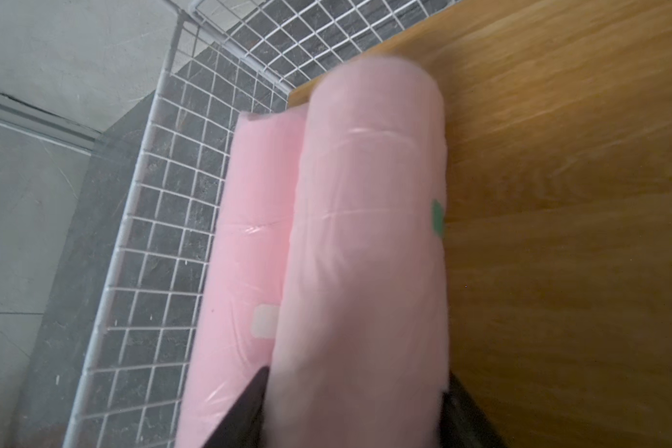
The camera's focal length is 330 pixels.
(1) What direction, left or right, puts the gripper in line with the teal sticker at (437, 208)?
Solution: right
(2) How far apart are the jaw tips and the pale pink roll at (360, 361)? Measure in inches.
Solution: 1.0 inches
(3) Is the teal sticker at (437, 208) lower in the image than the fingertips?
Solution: no
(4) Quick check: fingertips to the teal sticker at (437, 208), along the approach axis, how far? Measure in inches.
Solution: 0.9 inches
